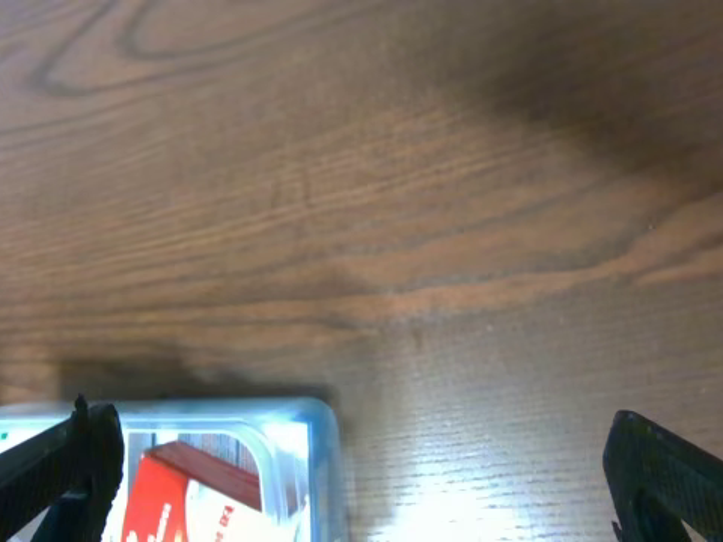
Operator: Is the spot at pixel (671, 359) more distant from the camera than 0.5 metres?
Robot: No.
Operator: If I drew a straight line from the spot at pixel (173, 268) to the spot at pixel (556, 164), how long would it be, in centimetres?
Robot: Approximately 25.2 centimetres.
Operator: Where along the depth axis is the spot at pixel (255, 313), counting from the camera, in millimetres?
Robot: The spot at pixel (255, 313) sits about 314 millimetres away.
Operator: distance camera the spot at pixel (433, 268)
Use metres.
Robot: It's 0.278 metres away.
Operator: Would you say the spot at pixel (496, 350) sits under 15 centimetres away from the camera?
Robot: No.
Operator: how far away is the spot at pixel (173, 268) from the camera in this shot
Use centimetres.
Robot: Estimated at 33.7 centimetres.
